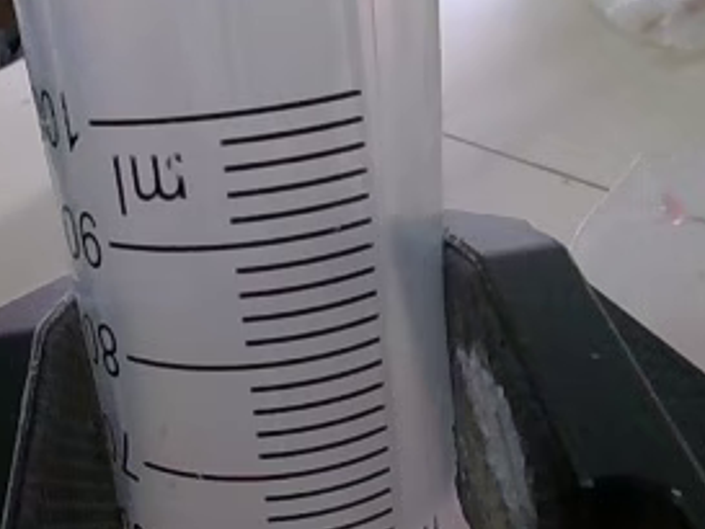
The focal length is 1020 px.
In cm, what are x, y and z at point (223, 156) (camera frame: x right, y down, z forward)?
(-0.9, -0.8, 7.3)

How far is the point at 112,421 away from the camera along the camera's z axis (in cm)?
8.5

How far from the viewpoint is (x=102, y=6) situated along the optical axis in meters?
0.072

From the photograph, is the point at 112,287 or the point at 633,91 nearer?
the point at 112,287

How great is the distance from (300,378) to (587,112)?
1.206ft

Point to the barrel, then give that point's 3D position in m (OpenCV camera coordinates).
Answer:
[228,285], at (-0.009, 0.002, 0.076)

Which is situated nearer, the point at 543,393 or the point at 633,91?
the point at 543,393

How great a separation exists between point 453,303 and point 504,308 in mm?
11

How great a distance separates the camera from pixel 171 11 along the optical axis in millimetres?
71

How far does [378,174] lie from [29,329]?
30mm

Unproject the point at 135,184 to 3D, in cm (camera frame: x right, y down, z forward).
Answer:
(-1.6, -0.6, 7.5)

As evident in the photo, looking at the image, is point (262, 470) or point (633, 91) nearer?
point (262, 470)

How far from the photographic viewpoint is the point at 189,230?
0.075 meters

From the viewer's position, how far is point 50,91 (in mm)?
77

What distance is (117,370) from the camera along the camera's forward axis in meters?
0.082

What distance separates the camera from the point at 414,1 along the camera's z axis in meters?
0.079

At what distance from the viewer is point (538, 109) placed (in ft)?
1.433

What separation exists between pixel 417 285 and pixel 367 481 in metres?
0.017
